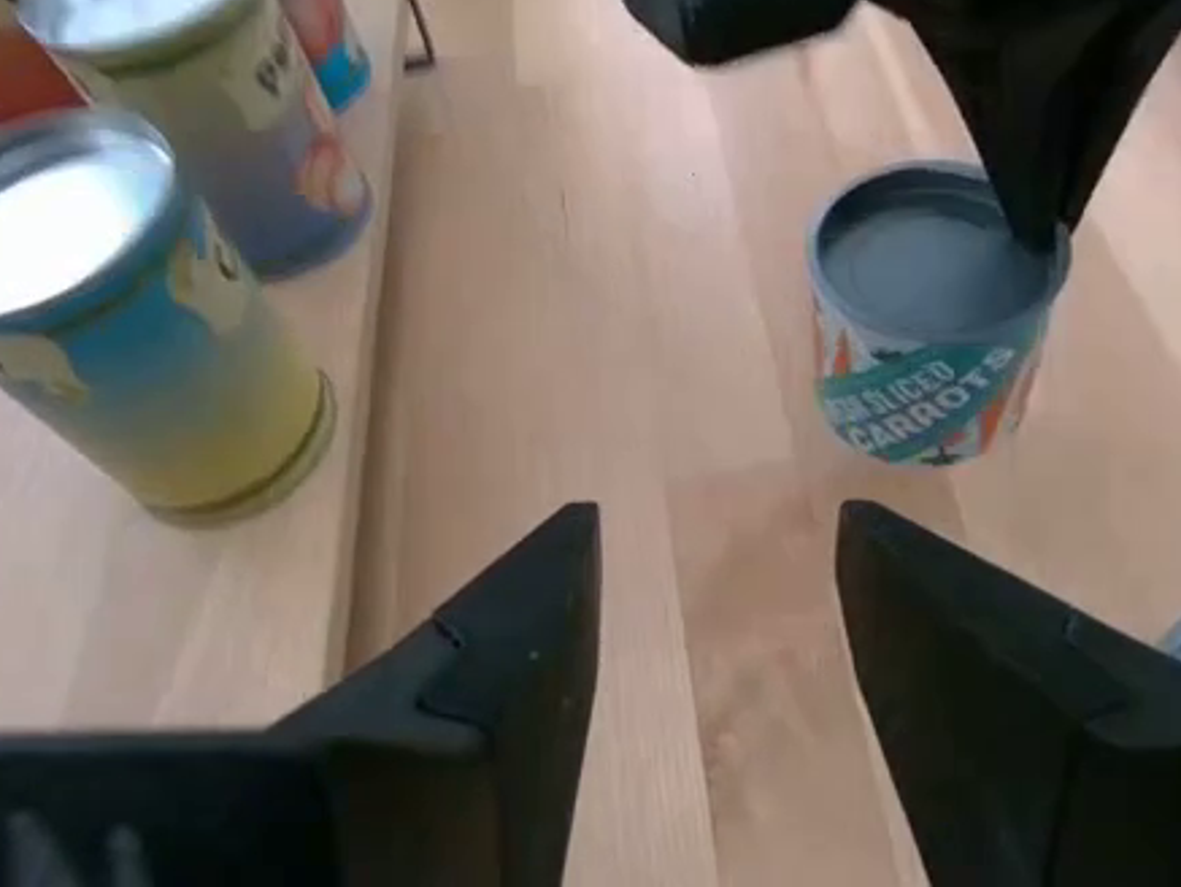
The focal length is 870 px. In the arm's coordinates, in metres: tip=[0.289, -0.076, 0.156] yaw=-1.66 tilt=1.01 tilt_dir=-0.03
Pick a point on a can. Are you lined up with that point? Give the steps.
Can: at (60, 260)
Spot straight below the gripper: (750, 827)
Gap right in the image ≈ -0.147 m
Gap up in the image ≈ 0.090 m
Image right, in the arm's axes = (cos(yaw), sin(yaw)) = (cos(-1.66), sin(-1.66)) = (-0.089, -0.996)
Image up, in the arm's axes = (-sin(yaw), cos(yaw)) = (0.996, -0.089)
Move = gap right × image right + gap up × image up = -0.147 × (-0.089, -0.996) + 0.090 × (0.996, -0.089) = (0.103, 0.138) m
Goal = tip + move = (0.289, -0.076) + (0.103, 0.138) = (0.392, 0.062) m
Distance to move = √(0.103² + 0.138²) = 0.172 m
Lined up (within 0.02 m)? 0.172 ≥ 0.02, so no
